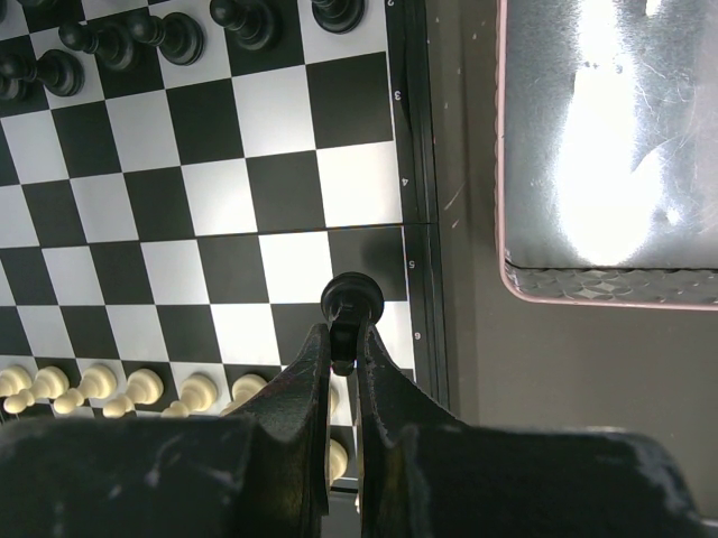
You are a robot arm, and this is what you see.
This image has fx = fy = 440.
The camera is separated from the board at pixel (x=224, y=224) by 218 millimetres.
Judging by eye, pixel (x=261, y=253) is 218 millimetres from the camera.
The straight-line distance between pixel (x=229, y=242) and the board at pixel (x=224, y=224) is 9 millimetres.
Between pixel (x=678, y=402) and pixel (x=75, y=482), the one that comes first in depth is pixel (x=75, y=482).
The range from the camera to pixel (x=229, y=242) is 220 millimetres.
The depth of pixel (x=680, y=364) is 201 millimetres.
